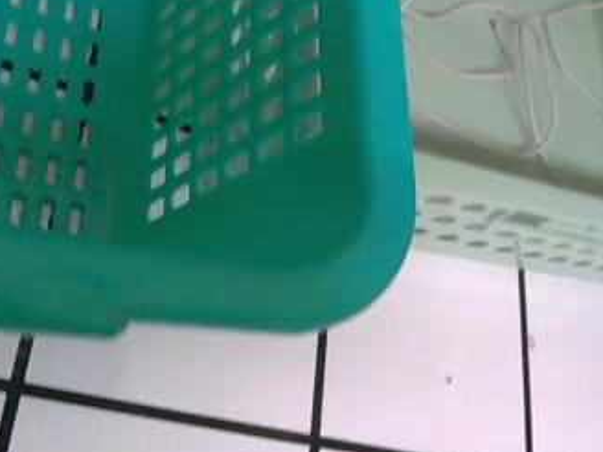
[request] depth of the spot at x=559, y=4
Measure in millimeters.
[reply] It's roughly 407 mm from the lens.
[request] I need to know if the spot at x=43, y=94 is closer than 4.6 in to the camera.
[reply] no
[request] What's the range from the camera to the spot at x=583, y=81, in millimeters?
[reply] Roughly 394 mm.
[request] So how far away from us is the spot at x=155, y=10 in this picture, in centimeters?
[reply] About 25.7 cm.
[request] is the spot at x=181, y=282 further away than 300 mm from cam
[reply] no
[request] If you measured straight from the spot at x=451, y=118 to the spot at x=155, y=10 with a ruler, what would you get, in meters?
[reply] Straight line: 0.145 m.
